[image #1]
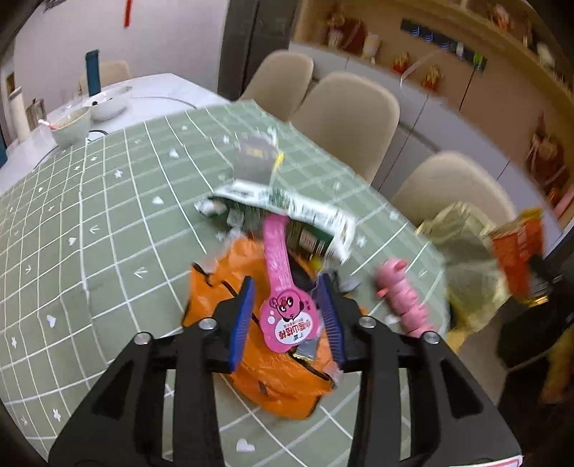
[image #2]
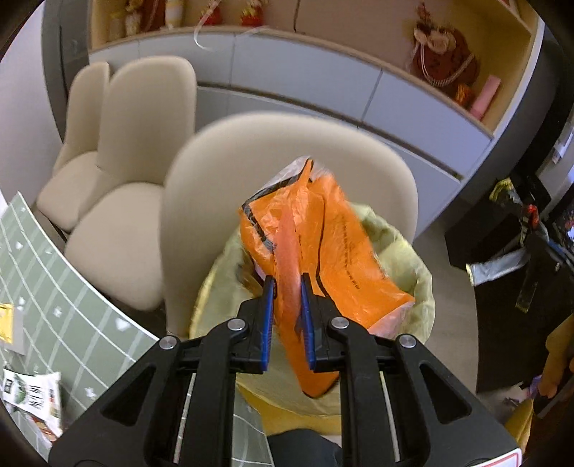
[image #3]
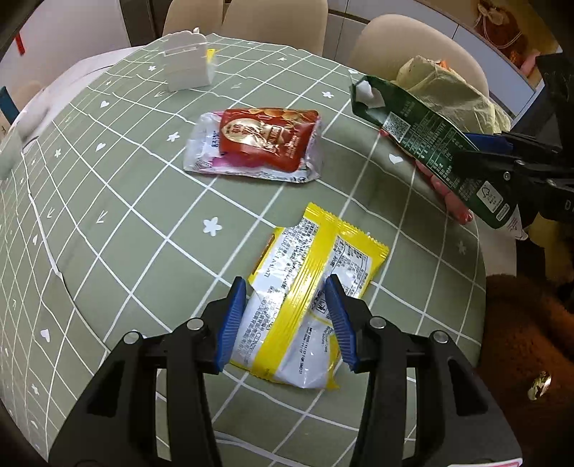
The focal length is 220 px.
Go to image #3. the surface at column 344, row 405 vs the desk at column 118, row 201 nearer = surface at column 344, row 405
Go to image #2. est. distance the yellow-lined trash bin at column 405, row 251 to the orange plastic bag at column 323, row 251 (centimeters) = 16.6
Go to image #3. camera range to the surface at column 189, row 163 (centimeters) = 16.2
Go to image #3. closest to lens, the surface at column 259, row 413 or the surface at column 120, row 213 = surface at column 259, row 413
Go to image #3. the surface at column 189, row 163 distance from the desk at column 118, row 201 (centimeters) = 7.1
